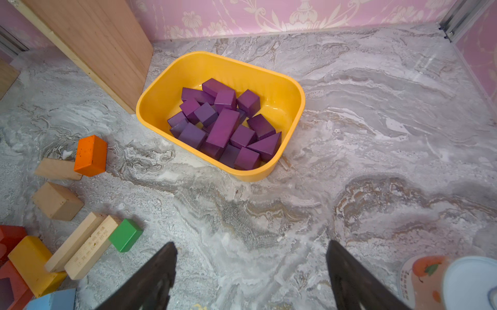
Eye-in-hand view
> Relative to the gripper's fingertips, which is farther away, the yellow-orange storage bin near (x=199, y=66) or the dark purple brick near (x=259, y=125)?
The yellow-orange storage bin
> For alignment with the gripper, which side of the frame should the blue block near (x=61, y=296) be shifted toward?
Right
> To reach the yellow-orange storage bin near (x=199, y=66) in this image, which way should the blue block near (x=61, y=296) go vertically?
Up
